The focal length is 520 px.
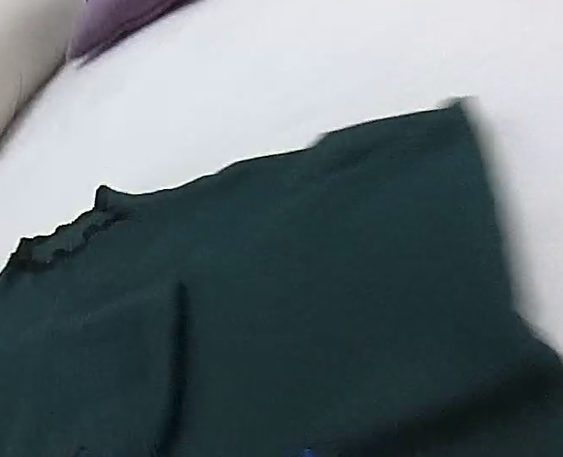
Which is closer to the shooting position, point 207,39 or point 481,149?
point 481,149

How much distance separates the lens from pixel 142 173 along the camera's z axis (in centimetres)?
44.6

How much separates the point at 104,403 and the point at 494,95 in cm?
29.2

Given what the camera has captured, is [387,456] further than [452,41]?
No

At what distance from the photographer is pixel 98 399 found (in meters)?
0.245

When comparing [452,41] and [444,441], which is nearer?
[444,441]

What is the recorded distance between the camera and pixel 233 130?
1.393ft

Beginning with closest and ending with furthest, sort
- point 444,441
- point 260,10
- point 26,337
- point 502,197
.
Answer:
point 444,441 < point 502,197 < point 26,337 < point 260,10

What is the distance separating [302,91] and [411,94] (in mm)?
99

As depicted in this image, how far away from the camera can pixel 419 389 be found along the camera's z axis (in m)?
0.180

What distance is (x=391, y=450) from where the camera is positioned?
0.557 ft

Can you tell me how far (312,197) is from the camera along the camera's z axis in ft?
0.932

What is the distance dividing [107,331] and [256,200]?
4.59 inches

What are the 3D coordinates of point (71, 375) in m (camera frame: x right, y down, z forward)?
(-0.116, 0.080, 0.270)

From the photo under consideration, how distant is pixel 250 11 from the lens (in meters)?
0.636

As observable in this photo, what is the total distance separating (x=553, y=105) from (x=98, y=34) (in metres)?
0.755

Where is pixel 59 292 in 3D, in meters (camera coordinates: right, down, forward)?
(-0.158, 0.043, 0.354)

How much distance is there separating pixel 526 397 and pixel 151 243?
0.823 feet

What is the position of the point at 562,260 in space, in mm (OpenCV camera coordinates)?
(125, 8, 210)

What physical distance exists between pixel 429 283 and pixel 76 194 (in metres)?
0.380

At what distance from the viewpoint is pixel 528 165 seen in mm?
259

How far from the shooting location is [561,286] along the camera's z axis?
0.202 meters

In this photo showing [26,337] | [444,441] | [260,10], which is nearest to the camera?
[444,441]
